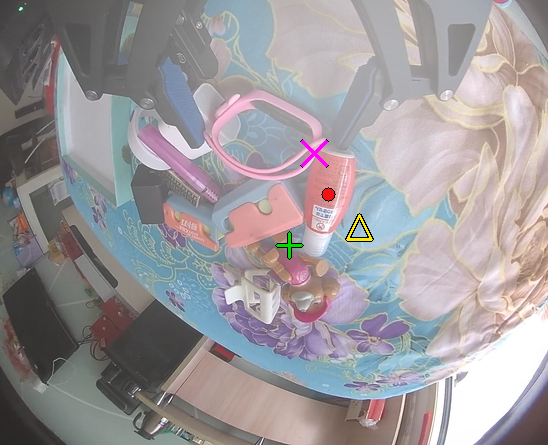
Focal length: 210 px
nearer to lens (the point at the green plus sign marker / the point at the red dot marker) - the point at the red dot marker
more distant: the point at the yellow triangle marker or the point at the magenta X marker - the point at the yellow triangle marker
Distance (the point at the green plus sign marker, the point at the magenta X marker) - 0.082 m
